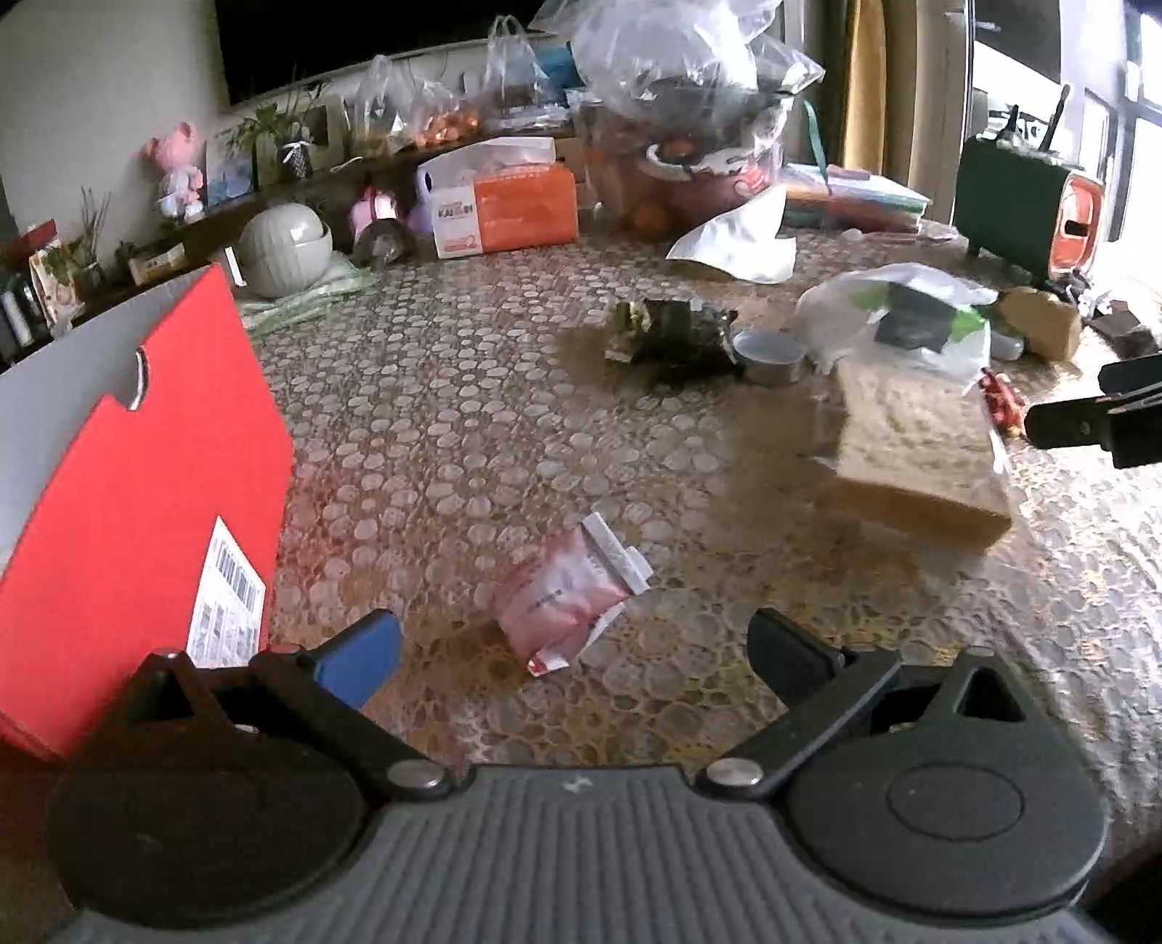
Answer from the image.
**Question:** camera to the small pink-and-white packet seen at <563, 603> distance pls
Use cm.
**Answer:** Looks like 15.6 centimetres.

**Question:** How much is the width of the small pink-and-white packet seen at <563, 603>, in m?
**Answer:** 0.046 metres wide.

